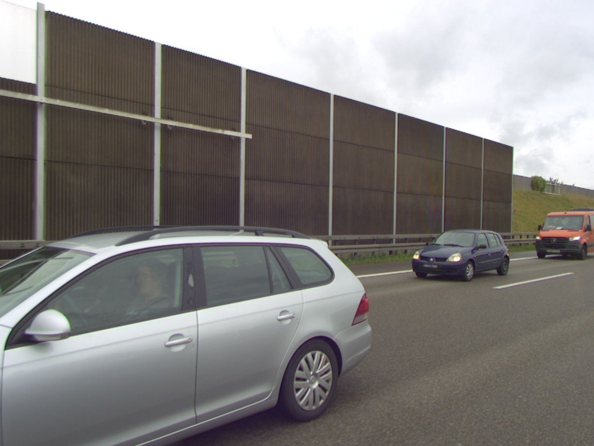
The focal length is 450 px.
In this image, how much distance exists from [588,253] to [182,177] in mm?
19253

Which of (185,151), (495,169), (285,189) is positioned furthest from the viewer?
(495,169)

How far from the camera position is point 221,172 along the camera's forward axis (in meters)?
16.1

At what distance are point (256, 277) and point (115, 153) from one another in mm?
10483

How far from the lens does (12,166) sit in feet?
37.6

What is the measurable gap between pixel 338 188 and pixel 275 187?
377 centimetres

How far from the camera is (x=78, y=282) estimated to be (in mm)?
3663

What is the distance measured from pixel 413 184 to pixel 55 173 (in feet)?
59.2

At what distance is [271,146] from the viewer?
58.1ft

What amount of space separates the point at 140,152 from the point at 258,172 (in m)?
4.80

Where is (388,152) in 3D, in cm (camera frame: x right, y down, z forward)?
(460, -339, 2315)

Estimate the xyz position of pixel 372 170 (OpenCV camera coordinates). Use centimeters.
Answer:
(364, -246, 2224)

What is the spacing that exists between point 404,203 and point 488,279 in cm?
1170

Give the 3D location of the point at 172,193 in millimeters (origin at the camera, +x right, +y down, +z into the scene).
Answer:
(-4144, -950, 14742)

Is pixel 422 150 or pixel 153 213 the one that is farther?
pixel 422 150

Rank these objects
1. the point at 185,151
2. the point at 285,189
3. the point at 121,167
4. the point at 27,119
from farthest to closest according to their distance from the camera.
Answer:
the point at 285,189, the point at 185,151, the point at 121,167, the point at 27,119

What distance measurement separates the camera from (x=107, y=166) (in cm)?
1323

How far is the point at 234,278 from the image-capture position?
15.7 ft

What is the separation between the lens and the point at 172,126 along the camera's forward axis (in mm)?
14887

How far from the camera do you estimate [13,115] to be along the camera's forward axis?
11449 mm

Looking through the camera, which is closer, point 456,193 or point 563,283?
point 563,283

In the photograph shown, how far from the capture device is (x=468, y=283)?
12093mm

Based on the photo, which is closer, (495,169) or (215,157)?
(215,157)
